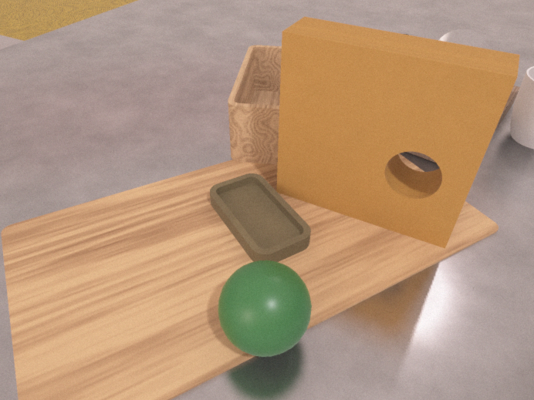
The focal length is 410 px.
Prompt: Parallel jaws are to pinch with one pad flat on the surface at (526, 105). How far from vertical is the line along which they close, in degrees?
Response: 86°

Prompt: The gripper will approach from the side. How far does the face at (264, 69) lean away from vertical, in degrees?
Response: 0°

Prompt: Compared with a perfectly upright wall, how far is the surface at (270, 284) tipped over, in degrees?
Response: 80°

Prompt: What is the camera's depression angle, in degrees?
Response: 40°

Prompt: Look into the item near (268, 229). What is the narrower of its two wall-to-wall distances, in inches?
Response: 1.7 in

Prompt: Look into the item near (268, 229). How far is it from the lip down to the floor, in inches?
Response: 0.3 in

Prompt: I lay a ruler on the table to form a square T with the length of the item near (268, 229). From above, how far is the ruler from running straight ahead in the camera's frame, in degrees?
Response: 59°

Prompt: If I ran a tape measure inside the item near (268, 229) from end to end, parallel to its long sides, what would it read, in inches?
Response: 3.5 in

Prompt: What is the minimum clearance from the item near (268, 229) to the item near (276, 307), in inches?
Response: 1.3 in

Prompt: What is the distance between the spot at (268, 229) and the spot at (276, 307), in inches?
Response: 4.8 in

